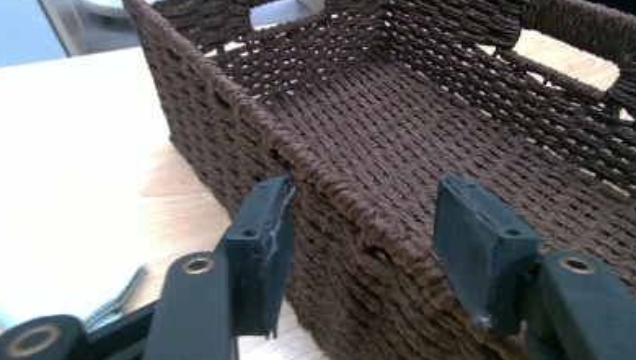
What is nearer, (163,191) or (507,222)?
(507,222)

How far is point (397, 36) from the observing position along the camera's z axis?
1.228ft

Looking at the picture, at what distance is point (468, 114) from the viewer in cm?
32.9

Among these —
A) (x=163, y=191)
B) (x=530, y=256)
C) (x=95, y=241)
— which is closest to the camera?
(x=530, y=256)

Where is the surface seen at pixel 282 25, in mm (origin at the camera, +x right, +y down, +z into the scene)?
(-31, -137, 316)

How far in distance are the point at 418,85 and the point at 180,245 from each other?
267mm

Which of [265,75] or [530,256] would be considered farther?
[265,75]

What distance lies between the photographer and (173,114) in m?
0.253

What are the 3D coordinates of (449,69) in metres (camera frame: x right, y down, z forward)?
(0.128, -0.108, 0.342)

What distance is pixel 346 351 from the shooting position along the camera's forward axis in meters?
0.170

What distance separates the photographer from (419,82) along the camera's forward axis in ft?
1.187

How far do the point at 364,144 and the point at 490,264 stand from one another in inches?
9.13

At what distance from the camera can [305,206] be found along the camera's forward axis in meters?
0.132

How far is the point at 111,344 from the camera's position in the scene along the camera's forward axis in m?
0.064

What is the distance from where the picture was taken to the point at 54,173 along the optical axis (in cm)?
27.4

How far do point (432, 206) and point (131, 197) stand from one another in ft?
0.724

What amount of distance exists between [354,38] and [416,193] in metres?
0.188

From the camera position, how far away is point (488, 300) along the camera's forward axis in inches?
2.89

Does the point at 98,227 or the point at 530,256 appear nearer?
the point at 530,256

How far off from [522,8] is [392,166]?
166 mm

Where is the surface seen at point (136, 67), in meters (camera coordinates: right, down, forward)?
(-0.195, -0.121, 0.384)

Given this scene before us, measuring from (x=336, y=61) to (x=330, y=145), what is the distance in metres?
0.115

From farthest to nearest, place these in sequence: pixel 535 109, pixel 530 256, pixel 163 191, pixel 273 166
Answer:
pixel 535 109, pixel 163 191, pixel 273 166, pixel 530 256
